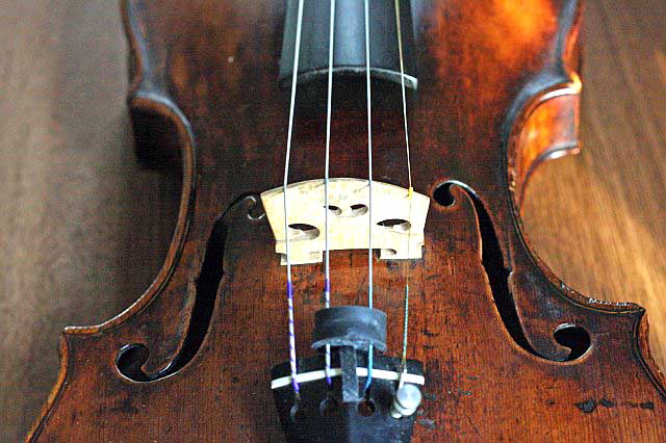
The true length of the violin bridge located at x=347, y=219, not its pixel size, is 42 millimetres.
